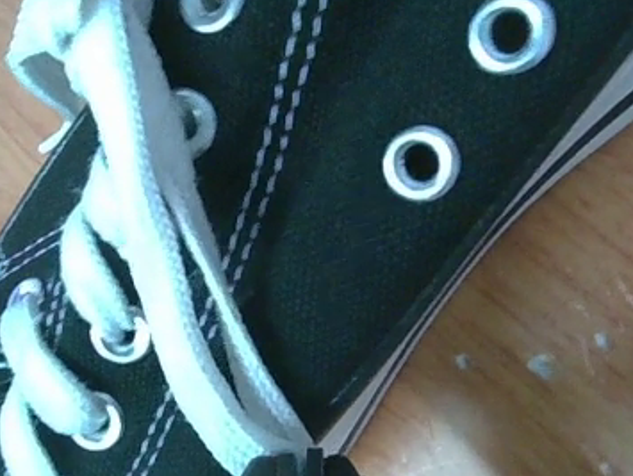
the point at (91, 448) camera depth ... 10.8 centimeters
camera-to-point at (15, 409) distance ... 11.2 centimeters
the point at (123, 236) depth ... 9.3 centimeters
estimated depth of the point at (473, 98) ... 8.0 centimeters
the point at (542, 134) depth value ... 8.1 centimeters
